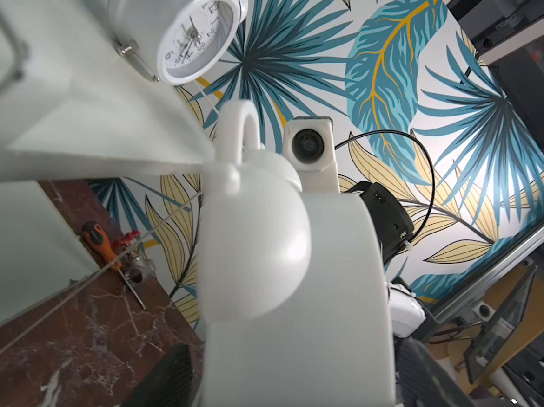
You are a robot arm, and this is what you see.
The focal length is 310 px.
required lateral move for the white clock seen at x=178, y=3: left
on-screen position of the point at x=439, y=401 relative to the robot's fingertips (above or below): below
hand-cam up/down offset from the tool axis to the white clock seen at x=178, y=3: up: 9.1 cm
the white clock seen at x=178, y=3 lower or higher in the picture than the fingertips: higher
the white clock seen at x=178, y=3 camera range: 19.6 cm
